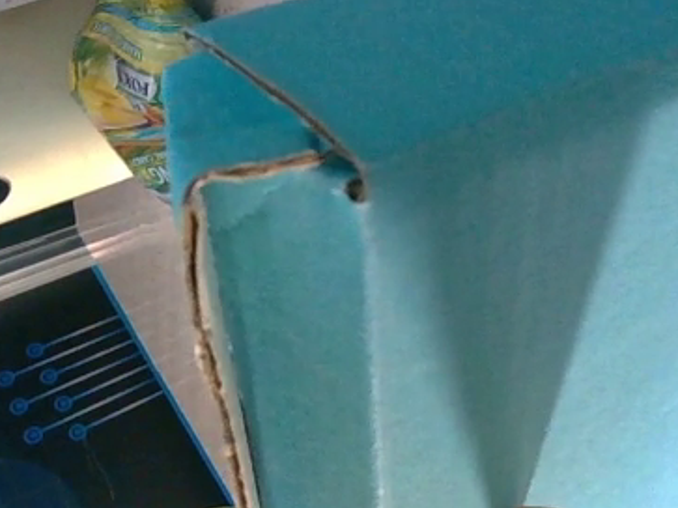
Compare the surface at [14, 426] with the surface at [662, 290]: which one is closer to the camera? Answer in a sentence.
Out of the surface at [14, 426] and the surface at [662, 290], closest to the camera is the surface at [662, 290].
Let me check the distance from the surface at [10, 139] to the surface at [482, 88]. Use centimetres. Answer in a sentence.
Going straight from the surface at [10, 139] to the surface at [482, 88] covers 39.3 centimeters.
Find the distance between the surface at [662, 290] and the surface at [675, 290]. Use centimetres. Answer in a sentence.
The 3D distance between the surface at [662, 290] and the surface at [675, 290] comes to 0.4 centimeters.
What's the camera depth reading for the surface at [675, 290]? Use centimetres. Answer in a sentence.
The surface at [675, 290] appears at a camera distance of 9.1 centimeters.
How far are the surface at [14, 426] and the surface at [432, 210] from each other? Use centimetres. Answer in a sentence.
Taking depth into account, the surface at [14, 426] and the surface at [432, 210] are 80.5 centimeters apart.
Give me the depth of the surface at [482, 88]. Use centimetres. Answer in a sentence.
The surface at [482, 88] is at a depth of 6.1 centimeters.
